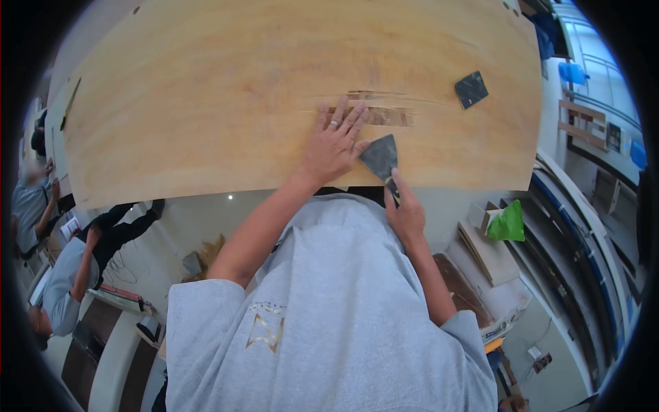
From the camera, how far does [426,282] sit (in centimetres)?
41.6

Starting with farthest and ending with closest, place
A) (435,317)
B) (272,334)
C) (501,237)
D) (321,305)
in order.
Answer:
(501,237), (435,317), (321,305), (272,334)

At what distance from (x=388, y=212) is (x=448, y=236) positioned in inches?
56.85

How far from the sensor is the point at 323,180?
1.348 feet

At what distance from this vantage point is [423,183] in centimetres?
49.9

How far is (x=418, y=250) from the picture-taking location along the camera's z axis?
0.44 metres

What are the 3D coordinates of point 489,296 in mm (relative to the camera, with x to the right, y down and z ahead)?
(1094, 553, 1085)

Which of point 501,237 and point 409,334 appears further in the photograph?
point 501,237

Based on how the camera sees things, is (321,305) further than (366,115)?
No

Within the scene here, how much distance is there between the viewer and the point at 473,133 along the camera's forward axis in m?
0.43

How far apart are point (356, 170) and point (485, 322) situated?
4.361 ft

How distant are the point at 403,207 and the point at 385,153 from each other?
0.13 m

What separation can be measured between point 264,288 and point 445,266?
169.0 cm

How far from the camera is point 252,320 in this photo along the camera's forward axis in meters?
0.21

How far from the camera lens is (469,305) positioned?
1.09 metres

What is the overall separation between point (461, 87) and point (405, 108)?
0.17m

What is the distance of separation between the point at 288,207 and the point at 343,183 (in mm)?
156

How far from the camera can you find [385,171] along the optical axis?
45.8 centimetres

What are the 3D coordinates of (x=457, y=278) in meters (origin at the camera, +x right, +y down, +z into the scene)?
(0.961, 0.478, 1.366)

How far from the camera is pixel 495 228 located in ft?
4.03

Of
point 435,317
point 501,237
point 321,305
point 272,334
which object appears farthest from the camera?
point 501,237

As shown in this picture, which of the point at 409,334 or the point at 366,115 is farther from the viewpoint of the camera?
the point at 366,115

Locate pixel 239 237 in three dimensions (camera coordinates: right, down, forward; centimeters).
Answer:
(-15.2, 3.4, 31.7)
